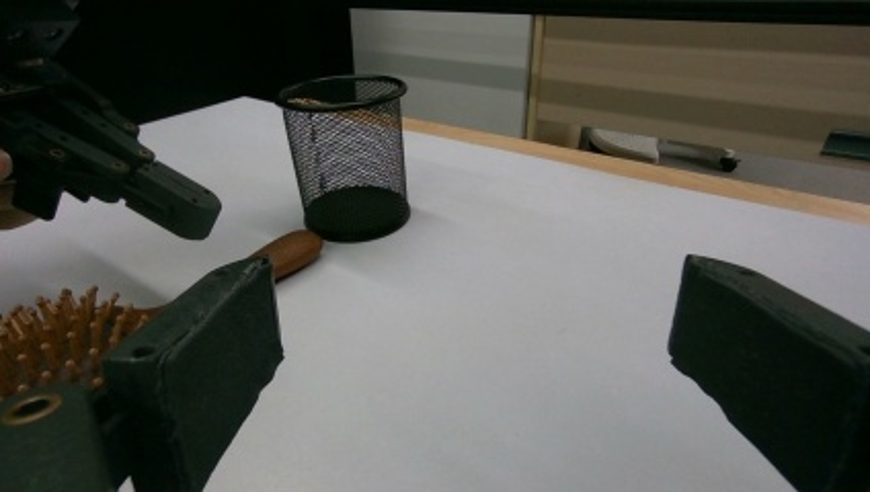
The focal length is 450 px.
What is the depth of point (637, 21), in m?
1.212
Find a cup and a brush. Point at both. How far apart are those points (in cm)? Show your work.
Cup: pixel (347, 154), depth ≈ 29.0 cm
Brush: pixel (62, 329), depth ≈ 21.6 cm
Difference across the image ≈ 16.1 cm
Depth difference = 29.0 - 21.6 = 7.4 cm
Straight-line distance = √(difference across the image² + depth difference²) = √(16.1² + 7.4²) = 17.7 cm
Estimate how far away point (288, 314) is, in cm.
25.7
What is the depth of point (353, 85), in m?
0.336
